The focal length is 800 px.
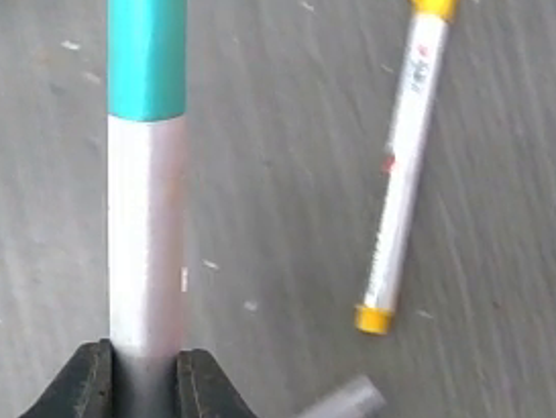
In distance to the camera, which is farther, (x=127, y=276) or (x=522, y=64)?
(x=522, y=64)

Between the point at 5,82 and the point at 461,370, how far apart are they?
177mm

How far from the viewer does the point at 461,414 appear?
10.49 inches

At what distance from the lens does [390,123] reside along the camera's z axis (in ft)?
0.886

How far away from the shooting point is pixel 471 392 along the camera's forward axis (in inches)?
10.52

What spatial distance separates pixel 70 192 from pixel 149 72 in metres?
0.149

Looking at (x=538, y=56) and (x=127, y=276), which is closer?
(x=127, y=276)

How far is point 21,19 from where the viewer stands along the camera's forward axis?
26.3cm

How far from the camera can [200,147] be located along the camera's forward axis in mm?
265

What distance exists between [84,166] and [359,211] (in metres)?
0.091

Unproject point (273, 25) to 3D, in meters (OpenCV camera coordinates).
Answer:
(-0.002, -0.060, 0.269)

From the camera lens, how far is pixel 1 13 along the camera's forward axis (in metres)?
0.262

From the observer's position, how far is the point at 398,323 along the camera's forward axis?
0.267 meters

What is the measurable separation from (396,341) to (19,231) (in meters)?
0.129

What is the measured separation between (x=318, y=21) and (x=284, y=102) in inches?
1.13

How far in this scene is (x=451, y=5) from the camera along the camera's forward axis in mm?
272

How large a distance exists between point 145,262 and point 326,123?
0.487 feet

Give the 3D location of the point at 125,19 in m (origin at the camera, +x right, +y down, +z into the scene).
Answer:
(-0.023, -0.028, 0.120)

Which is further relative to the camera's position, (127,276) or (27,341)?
(27,341)

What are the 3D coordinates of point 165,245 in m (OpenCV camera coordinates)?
(-0.018, 0.006, 0.130)

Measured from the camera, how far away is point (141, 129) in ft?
0.405
